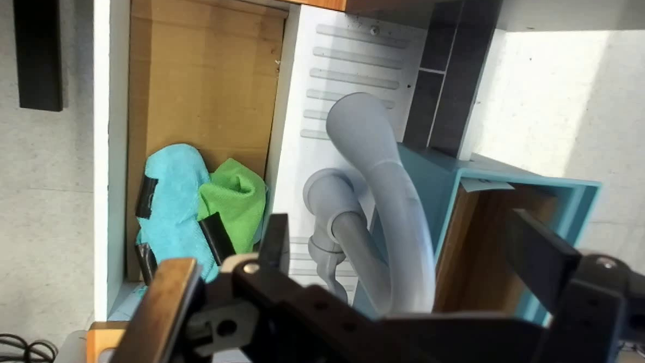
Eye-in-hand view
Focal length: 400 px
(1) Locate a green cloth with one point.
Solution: <233, 198>
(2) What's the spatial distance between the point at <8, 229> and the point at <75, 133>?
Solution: 26.9 cm.
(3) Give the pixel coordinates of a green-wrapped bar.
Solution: Not in view.
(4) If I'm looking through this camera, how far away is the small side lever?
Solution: 35.1 cm.
